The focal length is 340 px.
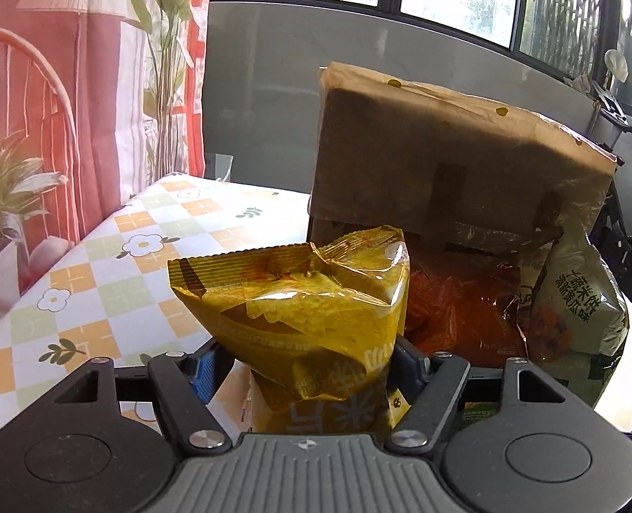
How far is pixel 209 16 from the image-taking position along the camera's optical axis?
1.181m

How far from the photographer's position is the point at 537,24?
52.59 inches

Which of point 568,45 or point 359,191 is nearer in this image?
point 359,191

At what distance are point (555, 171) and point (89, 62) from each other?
1.857 feet

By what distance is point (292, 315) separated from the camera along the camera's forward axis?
12.0 cm

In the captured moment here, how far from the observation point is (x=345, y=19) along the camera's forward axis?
1242mm

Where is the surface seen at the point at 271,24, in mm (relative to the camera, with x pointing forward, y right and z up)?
(1238, -186, 1006)

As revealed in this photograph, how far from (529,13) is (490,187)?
1.990 metres

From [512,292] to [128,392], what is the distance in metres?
0.291

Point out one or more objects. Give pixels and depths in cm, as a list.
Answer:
- checked bench (85, 285): 31.9 cm
- brown cardboard box (444, 166): 26.3 cm
- crinkled yellow foil snack bag (310, 313): 12.1 cm

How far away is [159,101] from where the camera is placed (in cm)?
58.4

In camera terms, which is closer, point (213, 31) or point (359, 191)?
point (359, 191)

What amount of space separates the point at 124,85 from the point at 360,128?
0.438 metres

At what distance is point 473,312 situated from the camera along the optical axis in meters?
0.242

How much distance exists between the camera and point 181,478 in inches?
1.87

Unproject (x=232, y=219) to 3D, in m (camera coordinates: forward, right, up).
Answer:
(0.489, -0.121, 0.053)

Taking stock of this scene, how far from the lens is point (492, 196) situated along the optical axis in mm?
271

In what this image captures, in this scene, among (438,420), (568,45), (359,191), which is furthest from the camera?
(568,45)
